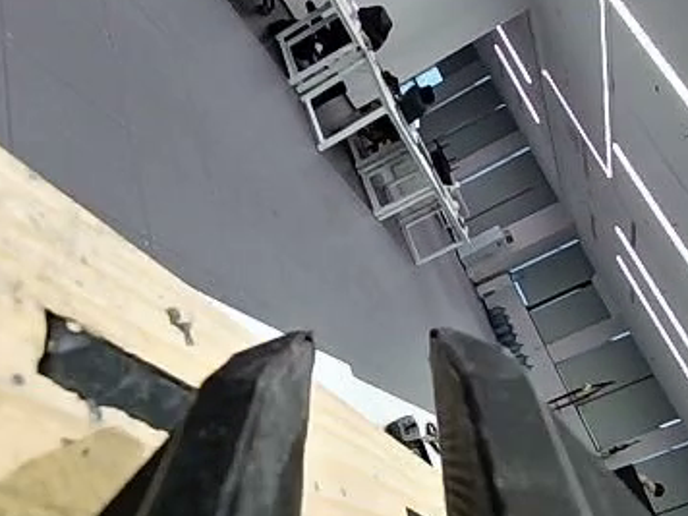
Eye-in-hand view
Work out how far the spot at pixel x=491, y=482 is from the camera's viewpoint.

about 56 mm

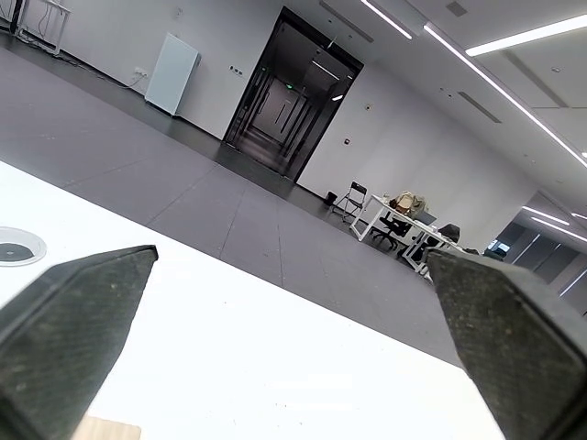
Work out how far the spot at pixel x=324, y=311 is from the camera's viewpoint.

about 454 mm

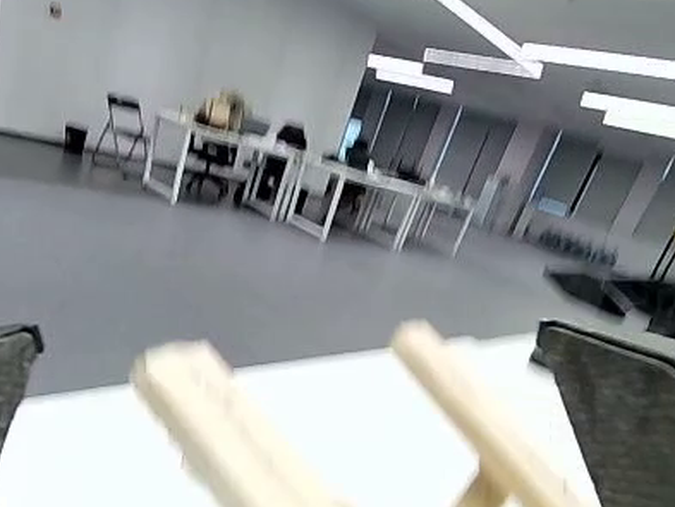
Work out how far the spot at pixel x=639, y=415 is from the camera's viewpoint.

about 75 mm

